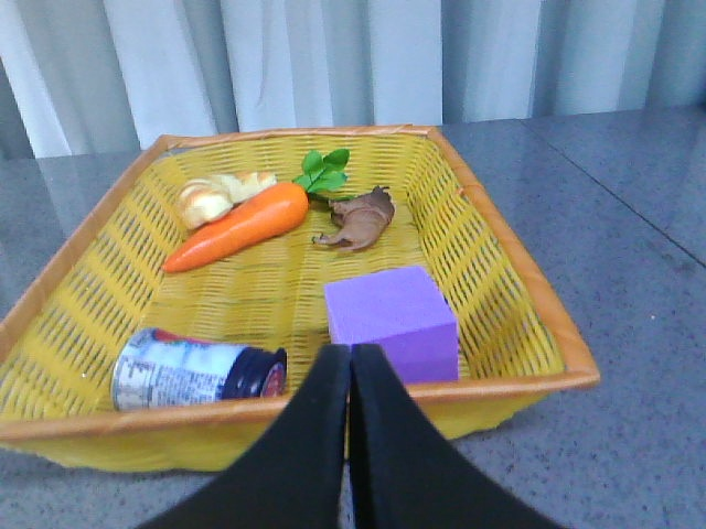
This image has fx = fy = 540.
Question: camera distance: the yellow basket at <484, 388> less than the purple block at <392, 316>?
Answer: Yes

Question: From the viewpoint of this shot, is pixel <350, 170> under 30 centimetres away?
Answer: No

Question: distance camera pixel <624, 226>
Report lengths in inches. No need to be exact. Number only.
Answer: 19

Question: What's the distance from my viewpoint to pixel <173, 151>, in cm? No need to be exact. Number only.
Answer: 54

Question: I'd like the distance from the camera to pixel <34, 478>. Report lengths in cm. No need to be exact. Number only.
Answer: 29

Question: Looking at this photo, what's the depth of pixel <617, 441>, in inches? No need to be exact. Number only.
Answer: 12

